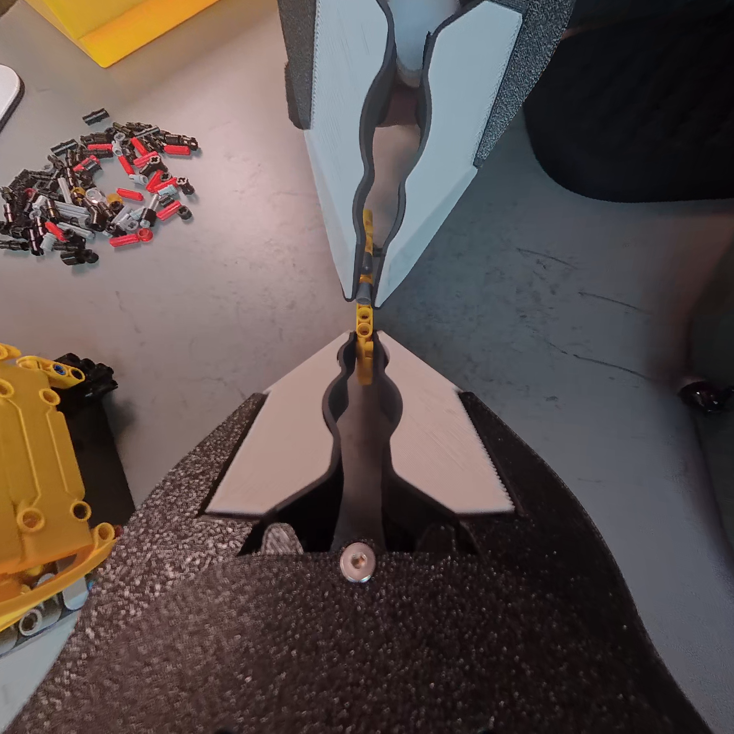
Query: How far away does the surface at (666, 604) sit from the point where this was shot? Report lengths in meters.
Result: 0.127
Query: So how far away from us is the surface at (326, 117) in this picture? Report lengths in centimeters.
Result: 10.9
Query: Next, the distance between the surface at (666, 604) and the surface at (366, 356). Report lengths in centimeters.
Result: 16.1
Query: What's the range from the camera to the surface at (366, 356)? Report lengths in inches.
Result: 5.5
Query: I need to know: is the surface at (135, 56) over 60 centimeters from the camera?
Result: No.
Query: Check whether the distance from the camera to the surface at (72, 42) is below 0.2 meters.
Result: No.
